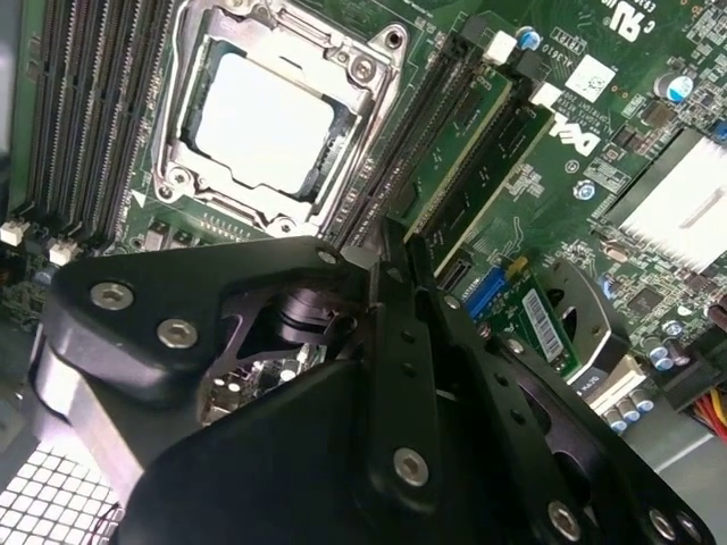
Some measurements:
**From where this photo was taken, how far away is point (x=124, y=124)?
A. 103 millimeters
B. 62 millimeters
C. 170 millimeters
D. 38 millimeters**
C

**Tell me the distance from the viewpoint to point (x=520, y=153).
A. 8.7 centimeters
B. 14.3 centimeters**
B

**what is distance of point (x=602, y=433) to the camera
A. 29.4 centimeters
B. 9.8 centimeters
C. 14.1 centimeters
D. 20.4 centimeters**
B

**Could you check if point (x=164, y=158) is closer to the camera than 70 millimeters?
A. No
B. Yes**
A

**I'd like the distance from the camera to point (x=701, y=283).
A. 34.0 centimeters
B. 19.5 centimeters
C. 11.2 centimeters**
B

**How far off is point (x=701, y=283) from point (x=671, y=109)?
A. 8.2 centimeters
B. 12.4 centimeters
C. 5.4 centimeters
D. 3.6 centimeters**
A

